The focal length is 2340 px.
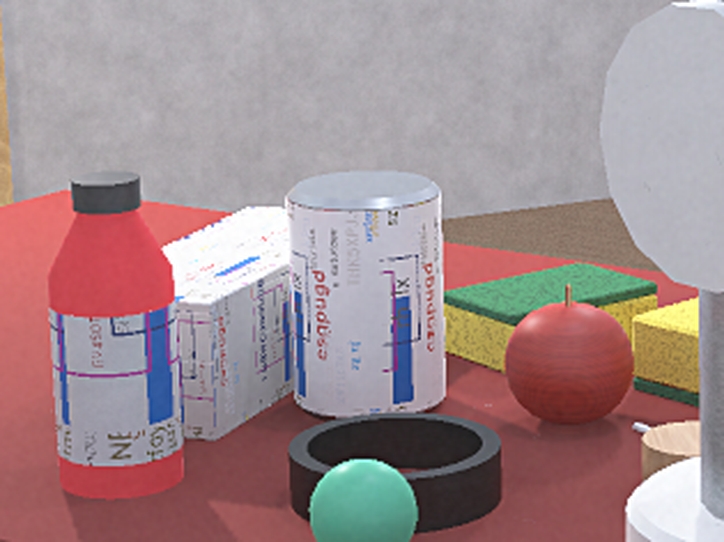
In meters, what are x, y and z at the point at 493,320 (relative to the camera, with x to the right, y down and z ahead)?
(0.067, 0.025, 1.190)

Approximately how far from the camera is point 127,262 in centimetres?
100.8

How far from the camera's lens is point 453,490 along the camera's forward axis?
3.195 feet

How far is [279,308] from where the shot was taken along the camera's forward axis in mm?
1151

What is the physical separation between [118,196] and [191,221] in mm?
547

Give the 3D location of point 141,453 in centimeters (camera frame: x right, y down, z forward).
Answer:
(-9.6, 7.9, 102.5)

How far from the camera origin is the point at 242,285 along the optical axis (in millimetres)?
1114

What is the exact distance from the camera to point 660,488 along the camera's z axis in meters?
0.91

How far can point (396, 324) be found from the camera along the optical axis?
1.10 m

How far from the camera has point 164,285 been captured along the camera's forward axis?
3.344 feet

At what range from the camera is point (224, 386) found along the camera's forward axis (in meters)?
1.10
